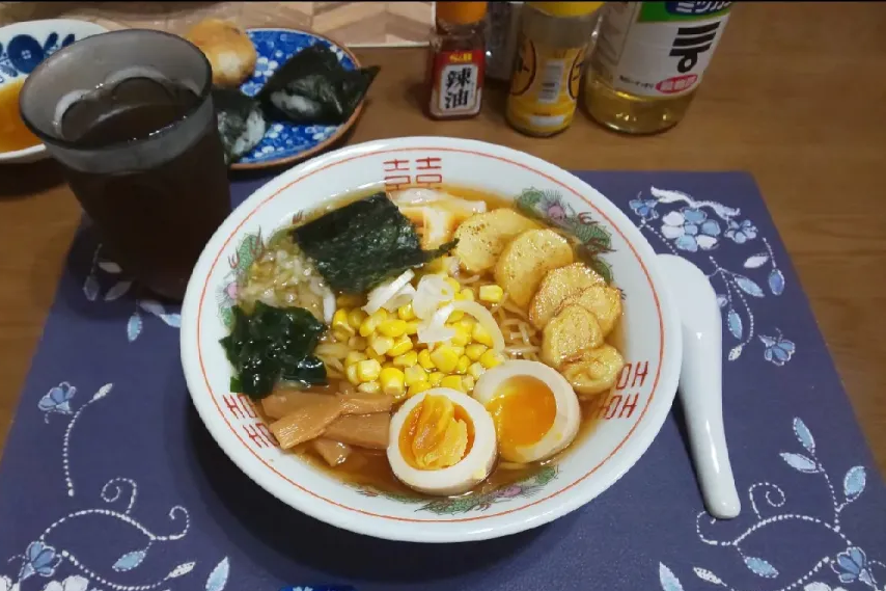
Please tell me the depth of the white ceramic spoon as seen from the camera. Close to 35.8 cm.
